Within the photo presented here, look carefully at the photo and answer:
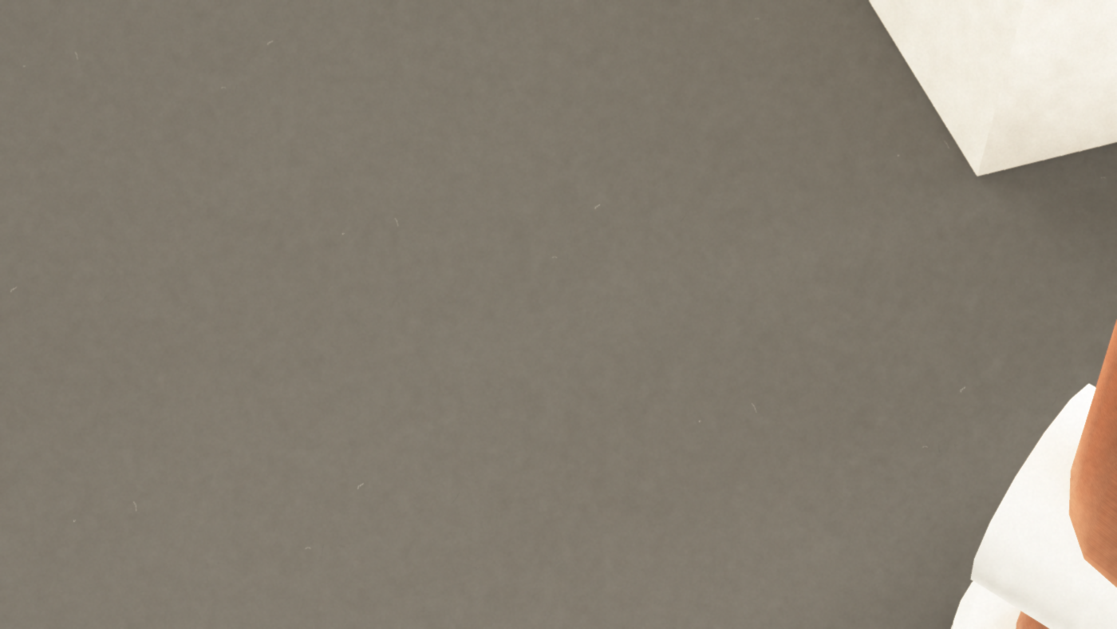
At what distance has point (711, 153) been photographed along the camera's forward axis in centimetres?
89.4

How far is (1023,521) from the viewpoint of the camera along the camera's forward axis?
0.65m

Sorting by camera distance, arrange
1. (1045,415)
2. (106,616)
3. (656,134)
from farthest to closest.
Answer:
(656,134) > (1045,415) > (106,616)

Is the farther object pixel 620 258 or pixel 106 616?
pixel 620 258

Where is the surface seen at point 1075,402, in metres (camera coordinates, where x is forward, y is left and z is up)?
(0.663, -0.150, -0.026)

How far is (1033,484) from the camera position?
65.1 cm

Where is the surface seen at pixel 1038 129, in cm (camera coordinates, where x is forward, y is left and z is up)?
(88.2, -18.5, 7.1)

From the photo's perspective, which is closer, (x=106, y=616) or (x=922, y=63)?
(x=106, y=616)

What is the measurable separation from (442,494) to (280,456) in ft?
0.19

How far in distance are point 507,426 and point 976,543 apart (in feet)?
0.55

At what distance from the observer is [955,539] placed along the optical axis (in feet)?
2.58

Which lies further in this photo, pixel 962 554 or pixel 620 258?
pixel 620 258

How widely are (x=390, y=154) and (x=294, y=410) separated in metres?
0.13

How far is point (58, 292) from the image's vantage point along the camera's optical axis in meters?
0.84

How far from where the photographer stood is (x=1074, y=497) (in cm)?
63.8

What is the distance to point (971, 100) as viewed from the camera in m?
0.88

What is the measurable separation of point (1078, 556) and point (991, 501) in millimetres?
150

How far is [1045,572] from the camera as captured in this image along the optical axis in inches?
25.73

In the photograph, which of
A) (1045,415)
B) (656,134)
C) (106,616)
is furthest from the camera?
(656,134)

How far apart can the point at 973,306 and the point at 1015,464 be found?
0.07m

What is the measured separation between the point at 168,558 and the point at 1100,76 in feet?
1.29

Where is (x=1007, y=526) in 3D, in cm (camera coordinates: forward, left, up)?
(65.5, -12.9, -6.1)

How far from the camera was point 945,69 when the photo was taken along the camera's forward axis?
896mm
